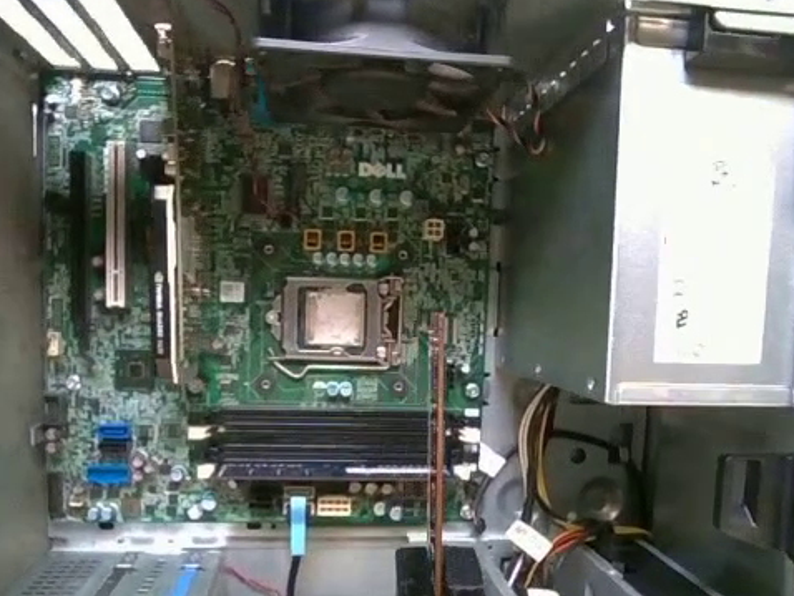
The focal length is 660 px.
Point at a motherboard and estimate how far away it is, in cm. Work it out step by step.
Position in the image: (249, 271)
Edges: (45, 294), (487, 305)
Apparent span = √((487 - 45)² + (305 - 294)²) = 442 px
Physical span ≈ 24.6 cm
Depth = focal length · physical span / apparent span = 660 · 24.6 / 442 = 36.7 cm
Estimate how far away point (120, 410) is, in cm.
36.6
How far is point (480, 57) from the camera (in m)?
0.227
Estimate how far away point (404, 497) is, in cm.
38.2
